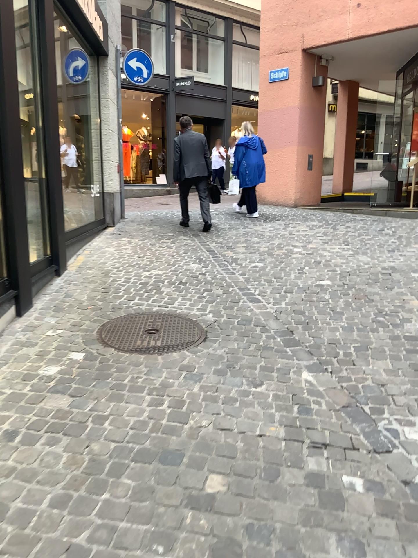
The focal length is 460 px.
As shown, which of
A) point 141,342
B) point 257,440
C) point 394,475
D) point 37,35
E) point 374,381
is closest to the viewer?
point 394,475

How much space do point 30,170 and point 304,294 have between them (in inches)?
104

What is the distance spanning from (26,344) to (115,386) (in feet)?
2.63

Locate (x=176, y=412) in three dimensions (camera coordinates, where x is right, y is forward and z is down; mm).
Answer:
(-157, 2289, 685)

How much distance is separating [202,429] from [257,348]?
100 cm

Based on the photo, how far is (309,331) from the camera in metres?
3.36

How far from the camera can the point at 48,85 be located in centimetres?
410

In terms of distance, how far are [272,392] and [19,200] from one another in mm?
2182

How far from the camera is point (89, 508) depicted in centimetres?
166

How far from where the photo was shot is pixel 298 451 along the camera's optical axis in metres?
2.05

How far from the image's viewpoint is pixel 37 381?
2.50 meters

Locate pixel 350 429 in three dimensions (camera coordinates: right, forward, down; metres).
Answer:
(0.68, 2.22, 0.75)

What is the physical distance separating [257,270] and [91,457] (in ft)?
10.5

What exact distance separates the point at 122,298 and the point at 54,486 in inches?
87.6

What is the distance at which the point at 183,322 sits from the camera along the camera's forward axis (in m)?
3.45

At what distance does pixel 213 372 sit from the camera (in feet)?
8.92

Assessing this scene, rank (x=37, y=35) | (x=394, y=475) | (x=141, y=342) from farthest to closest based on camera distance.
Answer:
1. (x=37, y=35)
2. (x=141, y=342)
3. (x=394, y=475)

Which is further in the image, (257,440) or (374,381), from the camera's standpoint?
(374,381)

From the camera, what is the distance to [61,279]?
4273 millimetres

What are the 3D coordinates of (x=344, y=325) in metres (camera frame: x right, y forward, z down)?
(1.02, 3.48, 0.39)

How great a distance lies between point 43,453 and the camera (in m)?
1.94

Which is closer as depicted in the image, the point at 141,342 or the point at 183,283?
the point at 141,342

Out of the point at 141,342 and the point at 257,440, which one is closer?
the point at 257,440
